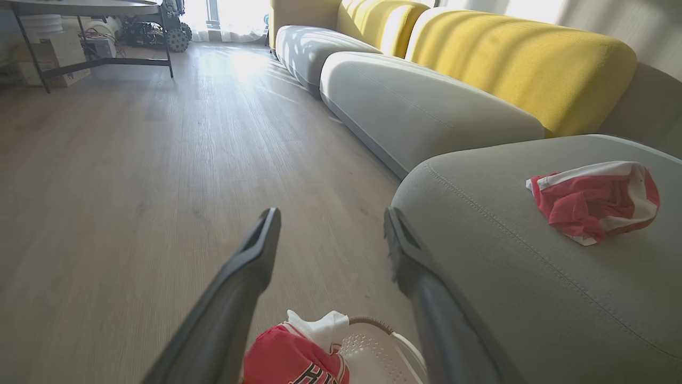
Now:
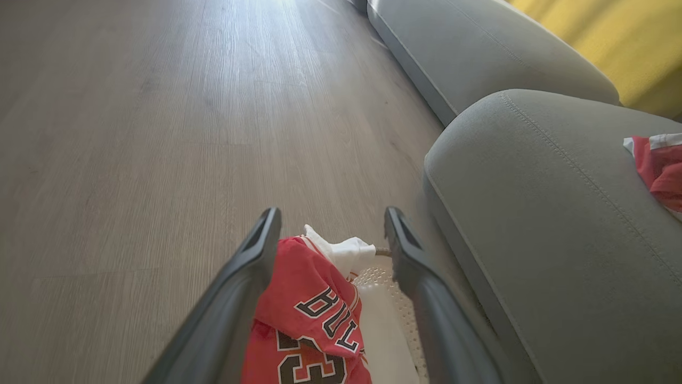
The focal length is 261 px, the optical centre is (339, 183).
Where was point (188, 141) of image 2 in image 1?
[181, 251]
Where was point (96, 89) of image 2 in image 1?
[97, 222]
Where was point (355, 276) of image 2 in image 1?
[339, 346]
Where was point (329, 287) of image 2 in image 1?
[312, 363]
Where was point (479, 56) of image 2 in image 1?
[413, 124]
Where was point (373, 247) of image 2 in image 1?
[346, 318]
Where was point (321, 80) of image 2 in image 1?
[291, 167]
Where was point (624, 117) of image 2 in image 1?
[534, 153]
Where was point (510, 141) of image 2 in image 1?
[438, 202]
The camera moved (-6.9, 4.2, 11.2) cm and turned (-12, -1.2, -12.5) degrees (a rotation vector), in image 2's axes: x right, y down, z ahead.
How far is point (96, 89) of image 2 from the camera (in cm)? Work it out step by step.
Match in image 1: (97, 222)
Lens distortion: too large to triangulate
Depth ≈ 64.8 cm
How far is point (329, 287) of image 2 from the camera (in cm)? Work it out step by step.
Match in image 1: (312, 363)
Lens distortion: small
With the camera's turn undone = (312, 363) rotated by (12, 1.2, 12.5) degrees = (291, 284)
Parallax in x = 291 − 329 = -38 px
Pixels from centre = 291 − 339 = -48 px
Depth = (focal length × move right − pixels from centre × move ahead) ÷ parallax = (261 × (-6.9) − (-48) × 11.2) ÷ (-38) = (-1800.9 − (-537.6)) ÷ (-38) = -1263.3 ÷ (-38) = 33.2 cm
